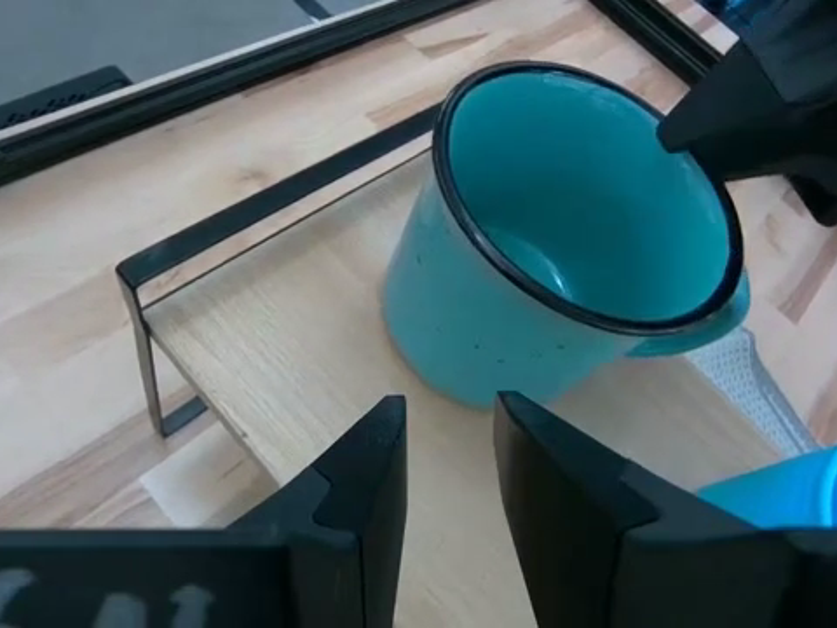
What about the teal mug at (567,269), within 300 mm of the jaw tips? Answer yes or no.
Yes.

